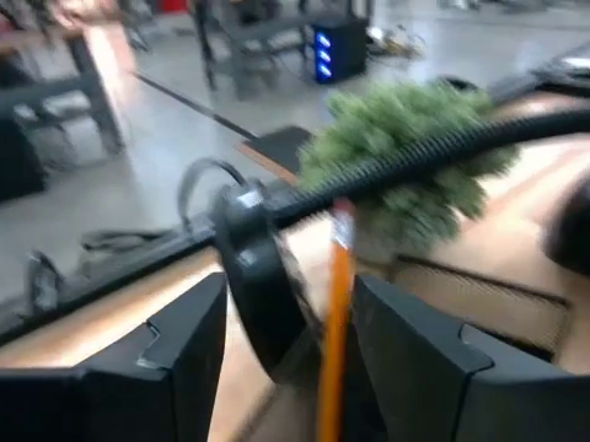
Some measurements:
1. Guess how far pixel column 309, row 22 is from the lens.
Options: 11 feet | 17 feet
11 feet
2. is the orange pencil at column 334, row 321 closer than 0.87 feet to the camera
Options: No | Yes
Yes
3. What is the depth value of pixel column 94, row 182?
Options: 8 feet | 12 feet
8 feet
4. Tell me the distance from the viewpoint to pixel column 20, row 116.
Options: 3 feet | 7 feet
7 feet
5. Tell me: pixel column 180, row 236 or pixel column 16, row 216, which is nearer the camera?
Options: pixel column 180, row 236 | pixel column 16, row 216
pixel column 180, row 236
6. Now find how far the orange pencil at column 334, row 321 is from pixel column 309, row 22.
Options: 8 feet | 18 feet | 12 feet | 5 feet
12 feet
